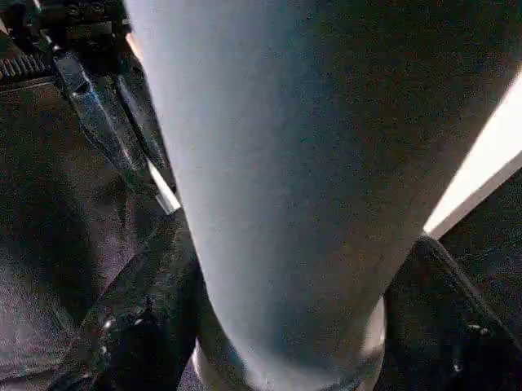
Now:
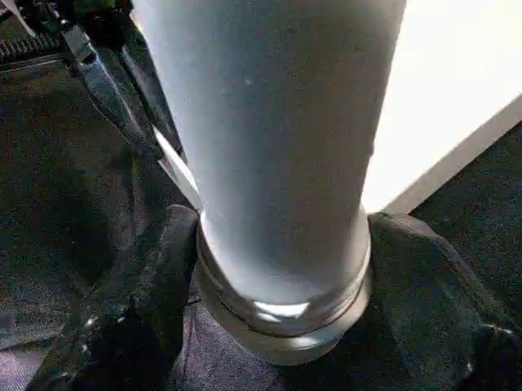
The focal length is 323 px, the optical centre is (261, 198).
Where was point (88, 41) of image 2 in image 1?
[82, 70]
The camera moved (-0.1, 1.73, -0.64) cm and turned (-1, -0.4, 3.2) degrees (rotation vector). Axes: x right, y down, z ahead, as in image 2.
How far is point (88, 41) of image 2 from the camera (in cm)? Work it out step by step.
Match in image 1: (82, 70)
Lens distortion: small
Corrected for the turn = (82, 70) rotated by (1, 0.4, -3.2) degrees = (77, 74)
Shift in y = 74 - 41 = 33 px
Pixels from centre = 74 - 198 = -124 px
Depth = (focal length * move down - pixels from centre * move ahead) / shift = (323 * 1.73 - (-124) * (-0.64)) / 33 = (558.79 - 79.36) / 33 = 479.43 / 33 = 14.5 cm
